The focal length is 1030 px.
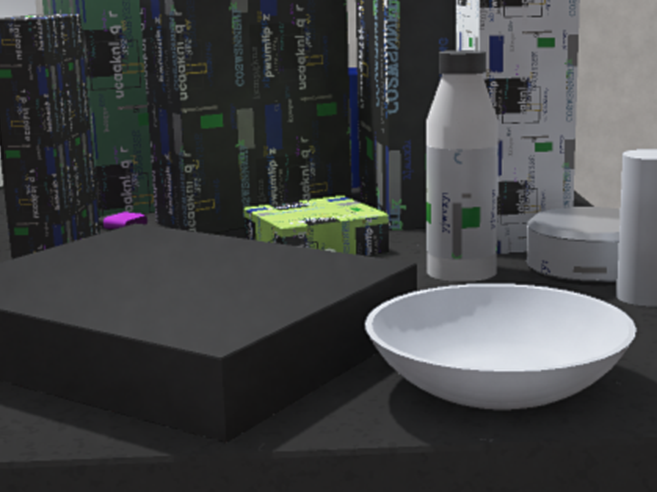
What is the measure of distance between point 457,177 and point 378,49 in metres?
0.198

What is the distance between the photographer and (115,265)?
585mm

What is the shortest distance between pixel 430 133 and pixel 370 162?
0.222 m

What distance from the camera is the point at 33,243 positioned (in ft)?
2.247

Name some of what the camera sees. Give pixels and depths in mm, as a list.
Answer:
- box [43,130]: 665 mm
- can [574,245]: 646 mm

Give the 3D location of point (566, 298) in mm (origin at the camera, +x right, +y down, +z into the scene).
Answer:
(124, 27, 531)

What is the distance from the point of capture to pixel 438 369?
0.440 m

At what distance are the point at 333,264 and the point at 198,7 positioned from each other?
0.966 ft

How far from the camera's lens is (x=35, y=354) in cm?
50.4

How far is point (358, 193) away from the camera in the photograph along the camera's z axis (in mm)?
958

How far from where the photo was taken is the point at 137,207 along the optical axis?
0.894m

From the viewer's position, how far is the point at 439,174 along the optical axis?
659mm

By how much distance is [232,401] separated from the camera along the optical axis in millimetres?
445

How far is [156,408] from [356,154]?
21.41 inches

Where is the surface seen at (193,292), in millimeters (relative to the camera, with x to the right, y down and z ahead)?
(-69, 24, 530)
